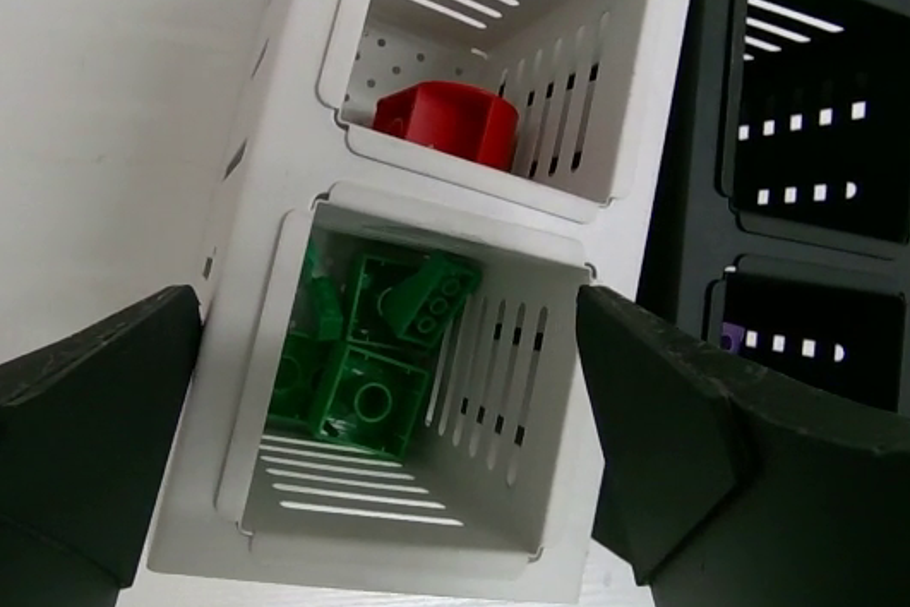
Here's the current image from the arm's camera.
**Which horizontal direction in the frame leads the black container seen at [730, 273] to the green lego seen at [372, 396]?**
left

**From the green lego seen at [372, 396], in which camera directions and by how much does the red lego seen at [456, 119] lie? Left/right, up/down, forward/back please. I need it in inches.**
right: 1.1 inches; up: 3.7 inches; back: 0.5 inches

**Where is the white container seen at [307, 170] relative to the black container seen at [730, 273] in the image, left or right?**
left

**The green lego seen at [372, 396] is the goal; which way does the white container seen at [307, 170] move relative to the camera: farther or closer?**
farther

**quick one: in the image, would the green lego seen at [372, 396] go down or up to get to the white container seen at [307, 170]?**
up

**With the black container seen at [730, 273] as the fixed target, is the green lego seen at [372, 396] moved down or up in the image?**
up

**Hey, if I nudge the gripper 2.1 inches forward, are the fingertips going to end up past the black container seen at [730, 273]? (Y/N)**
Y

